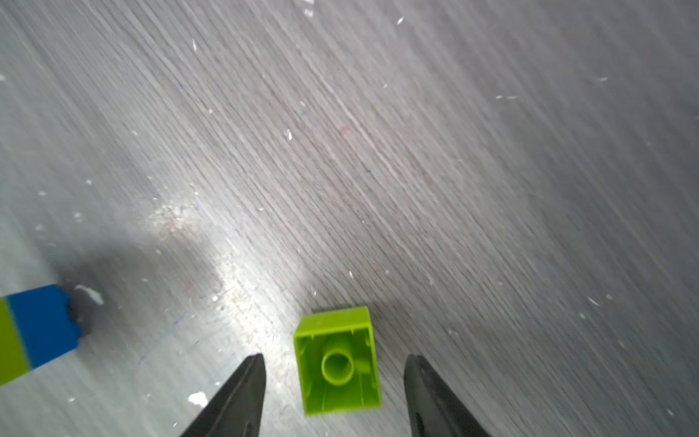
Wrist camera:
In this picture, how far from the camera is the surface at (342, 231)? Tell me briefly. Approximately 12.4cm.
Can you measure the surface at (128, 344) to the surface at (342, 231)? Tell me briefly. Just about 12.3cm.
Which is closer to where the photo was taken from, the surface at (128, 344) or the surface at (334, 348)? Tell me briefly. the surface at (334, 348)
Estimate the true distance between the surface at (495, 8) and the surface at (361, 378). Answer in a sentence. My estimate is 16.6cm.
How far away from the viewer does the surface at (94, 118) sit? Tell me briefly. 12.6cm from the camera.
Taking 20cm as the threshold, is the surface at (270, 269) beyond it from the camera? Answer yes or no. no
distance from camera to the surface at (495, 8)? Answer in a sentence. That's 12.2cm.
